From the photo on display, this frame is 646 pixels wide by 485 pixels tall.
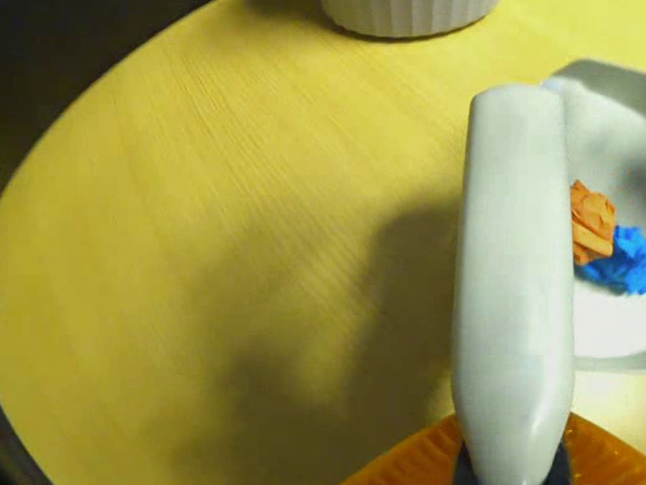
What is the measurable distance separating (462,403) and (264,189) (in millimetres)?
252

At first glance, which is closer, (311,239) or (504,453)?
(504,453)

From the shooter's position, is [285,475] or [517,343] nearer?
[517,343]

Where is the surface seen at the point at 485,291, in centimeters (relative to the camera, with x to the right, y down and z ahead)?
(4.6, 1.6, 10.7)

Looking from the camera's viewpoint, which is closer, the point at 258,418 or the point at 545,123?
the point at 545,123

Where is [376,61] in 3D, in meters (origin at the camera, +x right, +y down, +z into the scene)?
(0.035, -0.189, 0.339)

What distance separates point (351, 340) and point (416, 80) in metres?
0.247

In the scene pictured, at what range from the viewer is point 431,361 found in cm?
23.4

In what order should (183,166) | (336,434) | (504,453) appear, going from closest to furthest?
1. (504,453)
2. (336,434)
3. (183,166)

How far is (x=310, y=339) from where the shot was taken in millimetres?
264

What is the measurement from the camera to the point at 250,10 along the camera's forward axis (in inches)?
17.05

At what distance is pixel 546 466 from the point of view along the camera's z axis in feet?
0.275

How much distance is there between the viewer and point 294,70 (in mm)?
362

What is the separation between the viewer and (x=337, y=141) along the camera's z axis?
1.029 feet

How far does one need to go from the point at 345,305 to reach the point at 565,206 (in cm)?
17.7

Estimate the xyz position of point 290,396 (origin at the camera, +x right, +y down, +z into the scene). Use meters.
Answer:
(-0.031, 0.114, 0.255)

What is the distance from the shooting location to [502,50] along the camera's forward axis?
30.7cm

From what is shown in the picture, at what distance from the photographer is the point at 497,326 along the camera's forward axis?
101mm

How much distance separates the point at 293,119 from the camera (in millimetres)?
337

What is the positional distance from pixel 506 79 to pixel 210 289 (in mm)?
311

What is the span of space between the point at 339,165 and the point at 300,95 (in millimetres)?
99

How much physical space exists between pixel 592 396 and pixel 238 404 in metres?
0.242

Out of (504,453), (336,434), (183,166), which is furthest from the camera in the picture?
(183,166)
